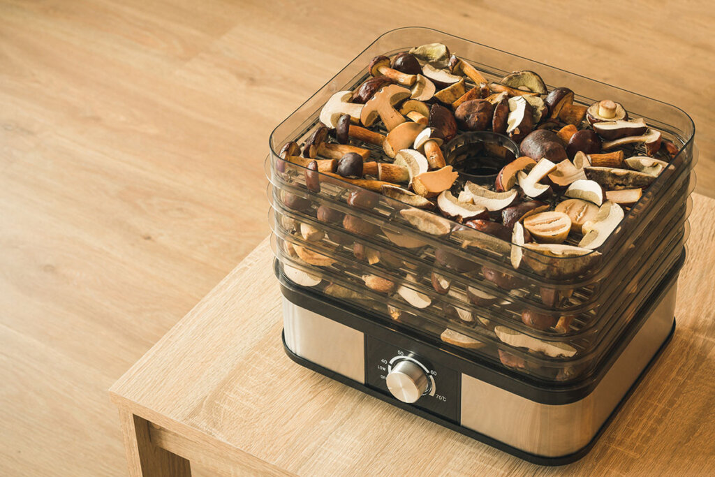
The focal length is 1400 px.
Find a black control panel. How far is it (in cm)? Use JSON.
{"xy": [436, 373], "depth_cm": 125.3}
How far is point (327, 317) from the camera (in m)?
1.287
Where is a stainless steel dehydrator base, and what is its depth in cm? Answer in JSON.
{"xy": [495, 399], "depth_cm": 122.8}
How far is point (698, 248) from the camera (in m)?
1.498
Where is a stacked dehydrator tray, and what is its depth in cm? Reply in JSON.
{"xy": [473, 285], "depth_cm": 116.3}
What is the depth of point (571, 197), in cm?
119.1
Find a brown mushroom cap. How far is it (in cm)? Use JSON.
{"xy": [543, 146], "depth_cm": 122.2}
